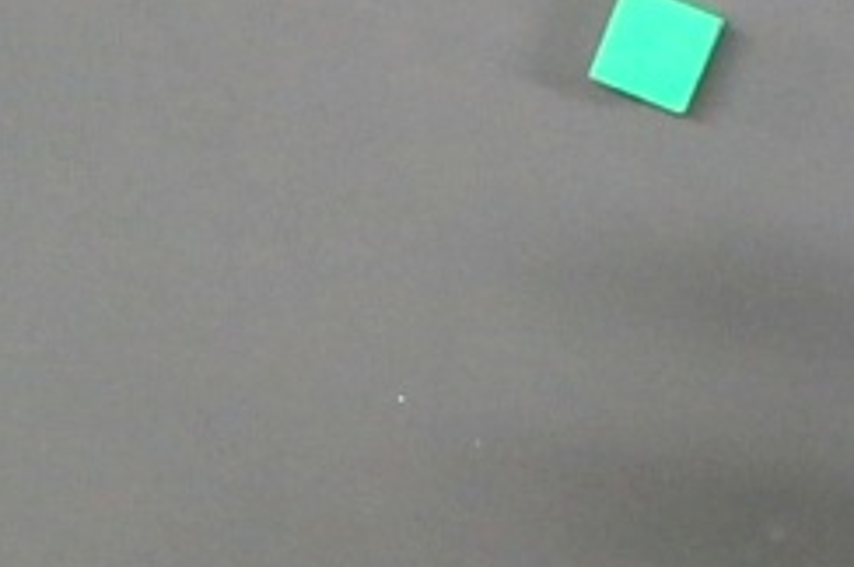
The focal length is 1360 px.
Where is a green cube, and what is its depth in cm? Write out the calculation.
Location: (659, 40)
Edge pixels: (606, 27), (706, 67)
Apparent span = sqrt((706 - 606)**2 + (67 - 27)**2) = 108 px
Actual span ~ 3.8 cm
Distance = focal length * actual span / apparent span = 1360 * 3.8 / 108 = 47.9 cm
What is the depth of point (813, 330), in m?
0.521
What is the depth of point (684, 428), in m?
0.534
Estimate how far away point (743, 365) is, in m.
0.525
